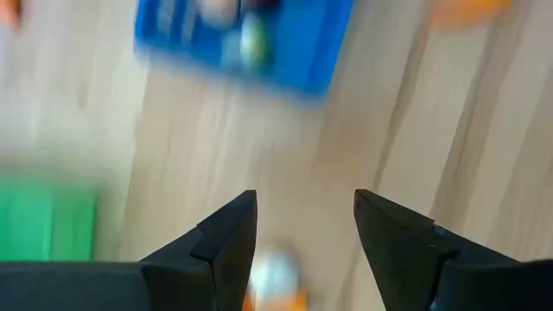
**Question:** Operator question: how far should I jog the arm left/right and up/down to center on the blue basket at pixel (x=304, y=52)?
**Answer:** To center the blue basket at pixel (x=304, y=52) on the tool axis, the gripper moves 0.3 inches right and 2.3 inches up.

**Question:** Looking at this photo, what's the depth of the blue basket at pixel (x=304, y=52)?
**Answer:** The blue basket at pixel (x=304, y=52) is at a depth of 7.8 inches.

